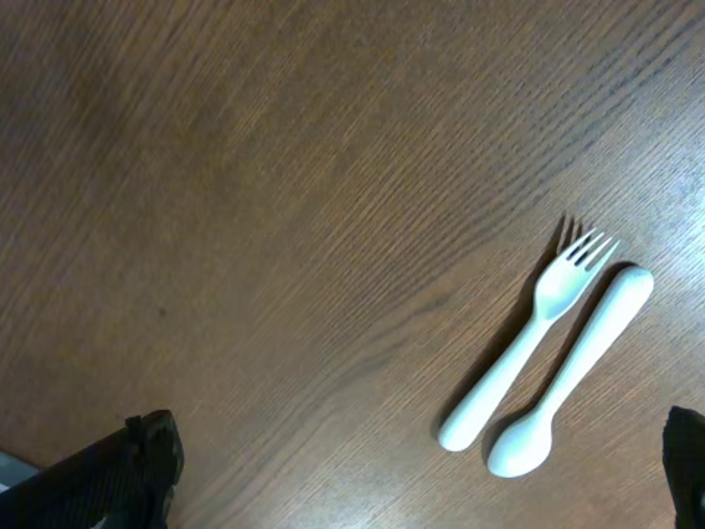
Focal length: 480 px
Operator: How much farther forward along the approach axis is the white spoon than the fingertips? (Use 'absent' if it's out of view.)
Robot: 15.4 cm
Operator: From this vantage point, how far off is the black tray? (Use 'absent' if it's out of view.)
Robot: absent
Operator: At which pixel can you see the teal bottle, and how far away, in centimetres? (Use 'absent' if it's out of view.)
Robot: absent
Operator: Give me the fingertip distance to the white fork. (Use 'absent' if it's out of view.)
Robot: 18.3 cm
